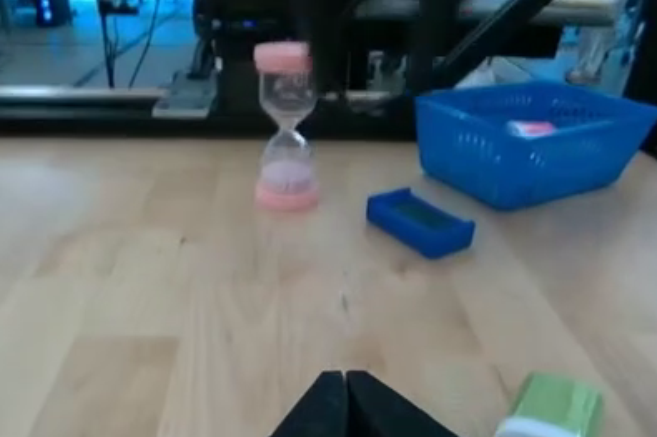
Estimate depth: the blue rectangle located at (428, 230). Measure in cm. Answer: 31.1 cm
